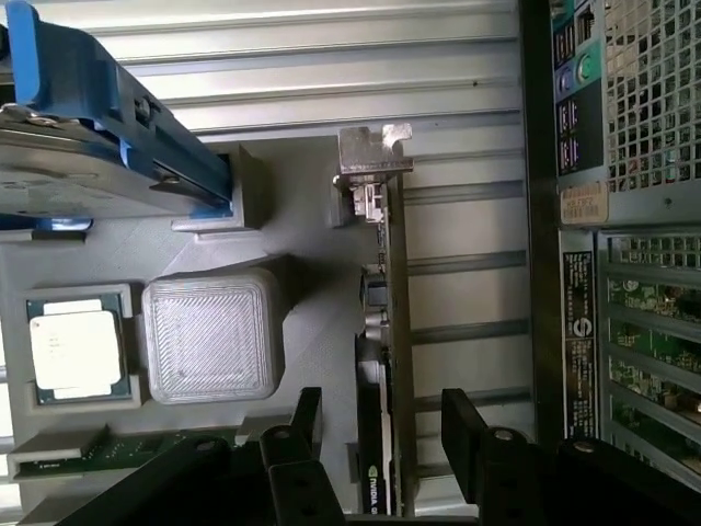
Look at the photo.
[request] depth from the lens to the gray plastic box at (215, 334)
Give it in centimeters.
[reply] roughly 9.2 centimeters
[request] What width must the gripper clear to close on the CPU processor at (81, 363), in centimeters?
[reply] roughly 4.4 centimeters
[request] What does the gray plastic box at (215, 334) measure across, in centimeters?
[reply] roughly 2.9 centimeters
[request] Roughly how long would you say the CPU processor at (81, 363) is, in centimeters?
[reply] roughly 6.3 centimeters
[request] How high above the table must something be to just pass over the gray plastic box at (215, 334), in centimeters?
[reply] roughly 14.1 centimeters
